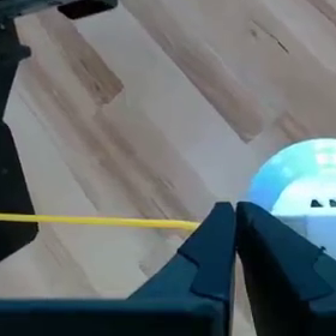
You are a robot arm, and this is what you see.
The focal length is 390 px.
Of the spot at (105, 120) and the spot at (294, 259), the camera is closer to the spot at (294, 259).
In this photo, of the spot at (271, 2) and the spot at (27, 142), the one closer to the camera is the spot at (271, 2).
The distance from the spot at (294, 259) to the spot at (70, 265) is 31.3 cm.
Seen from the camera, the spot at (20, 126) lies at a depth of 37.6 cm.
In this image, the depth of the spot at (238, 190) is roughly 31.5 cm.
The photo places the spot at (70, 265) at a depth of 35.5 cm.
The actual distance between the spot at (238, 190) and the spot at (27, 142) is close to 19.9 cm.
